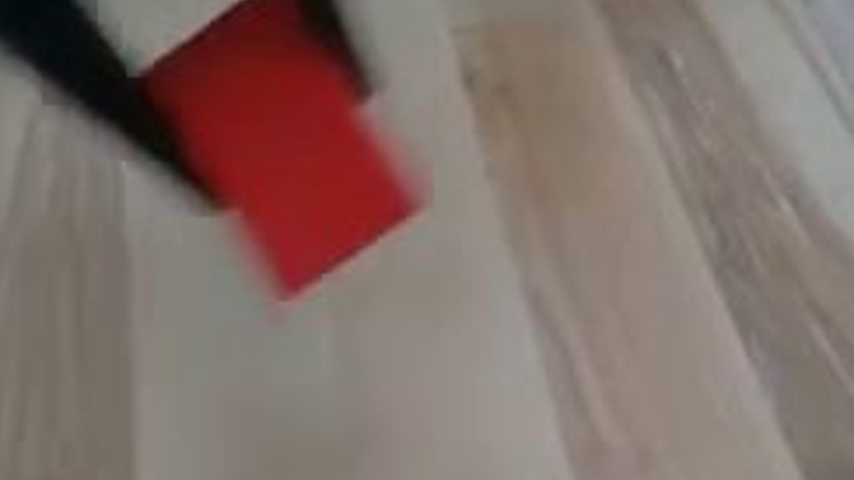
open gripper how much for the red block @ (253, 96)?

2.9 cm

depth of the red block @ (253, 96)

19.5 cm

